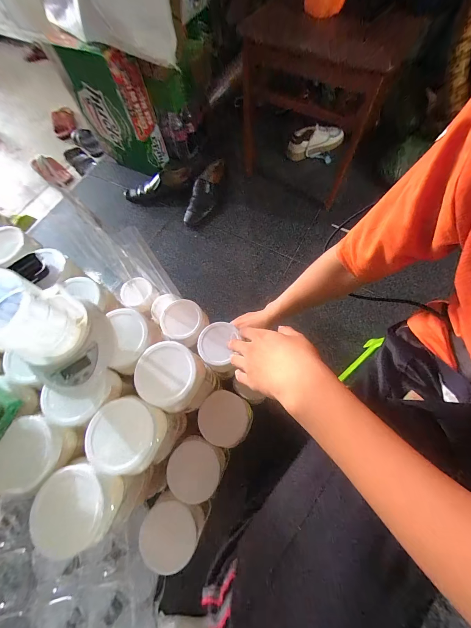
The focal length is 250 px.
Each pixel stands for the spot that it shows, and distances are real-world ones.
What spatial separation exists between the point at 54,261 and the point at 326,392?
0.495 m

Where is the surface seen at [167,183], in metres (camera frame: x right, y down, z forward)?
(-0.273, -0.526, 0.996)

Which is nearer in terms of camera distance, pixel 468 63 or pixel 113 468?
pixel 113 468

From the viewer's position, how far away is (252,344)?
0.316 meters

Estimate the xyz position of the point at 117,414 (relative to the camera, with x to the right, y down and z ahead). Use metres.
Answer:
(-0.164, 0.139, 0.349)

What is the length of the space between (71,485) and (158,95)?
4.004 ft

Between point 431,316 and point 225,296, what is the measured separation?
58.7 centimetres

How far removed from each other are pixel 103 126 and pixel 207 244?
0.608m

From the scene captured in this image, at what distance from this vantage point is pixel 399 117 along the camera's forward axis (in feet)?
3.528

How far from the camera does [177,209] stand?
101.0 centimetres

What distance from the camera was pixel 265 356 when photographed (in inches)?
11.20

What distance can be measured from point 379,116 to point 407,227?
1.146 metres

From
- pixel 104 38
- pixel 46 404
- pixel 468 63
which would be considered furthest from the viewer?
pixel 468 63

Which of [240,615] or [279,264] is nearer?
[240,615]

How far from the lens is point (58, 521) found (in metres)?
0.307

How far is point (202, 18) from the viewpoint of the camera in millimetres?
1014

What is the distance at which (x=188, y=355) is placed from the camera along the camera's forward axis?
0.380 m

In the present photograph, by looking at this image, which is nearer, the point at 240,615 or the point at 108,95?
the point at 240,615

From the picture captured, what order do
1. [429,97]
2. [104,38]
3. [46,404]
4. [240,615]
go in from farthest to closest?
[429,97] > [104,38] > [46,404] > [240,615]

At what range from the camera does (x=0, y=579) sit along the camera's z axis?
1.690 feet

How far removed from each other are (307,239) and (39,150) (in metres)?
1.714

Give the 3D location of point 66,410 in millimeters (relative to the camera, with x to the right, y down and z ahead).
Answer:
(-238, 135, 354)

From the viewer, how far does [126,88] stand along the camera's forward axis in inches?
31.34
